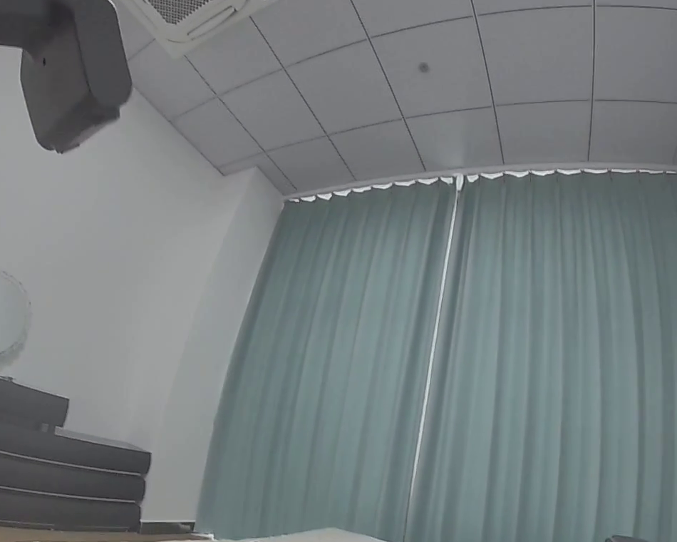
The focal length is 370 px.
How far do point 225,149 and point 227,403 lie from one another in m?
2.060

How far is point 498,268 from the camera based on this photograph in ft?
7.198

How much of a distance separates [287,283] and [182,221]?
1.033 meters

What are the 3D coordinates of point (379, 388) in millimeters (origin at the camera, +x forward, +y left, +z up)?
(2156, -236, -702)

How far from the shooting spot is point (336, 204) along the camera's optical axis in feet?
10.749

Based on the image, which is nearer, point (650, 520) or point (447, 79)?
point (650, 520)

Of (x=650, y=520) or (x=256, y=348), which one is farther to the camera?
(x=256, y=348)

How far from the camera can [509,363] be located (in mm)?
1845

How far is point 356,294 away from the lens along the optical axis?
103.73 inches

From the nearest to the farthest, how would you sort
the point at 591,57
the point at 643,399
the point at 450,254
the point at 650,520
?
1. the point at 650,520
2. the point at 643,399
3. the point at 591,57
4. the point at 450,254

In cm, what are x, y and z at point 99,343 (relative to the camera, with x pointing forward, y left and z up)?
(242.1, 168.9, -41.1)

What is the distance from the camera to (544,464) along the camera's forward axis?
1.474 m

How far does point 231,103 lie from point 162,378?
6.574 ft

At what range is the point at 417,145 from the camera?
2.675m

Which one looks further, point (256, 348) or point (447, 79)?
point (256, 348)

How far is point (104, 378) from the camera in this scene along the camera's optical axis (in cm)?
241.1

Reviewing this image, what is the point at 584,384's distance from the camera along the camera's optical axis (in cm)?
157.9

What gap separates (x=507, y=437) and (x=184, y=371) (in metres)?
2.180

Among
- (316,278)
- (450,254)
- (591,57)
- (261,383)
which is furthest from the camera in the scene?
(316,278)

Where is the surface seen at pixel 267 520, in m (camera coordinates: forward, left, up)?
(2.082, 0.538, -1.568)

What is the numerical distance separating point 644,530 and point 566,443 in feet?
2.004

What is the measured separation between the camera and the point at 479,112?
2.260m

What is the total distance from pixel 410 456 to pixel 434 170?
6.907ft
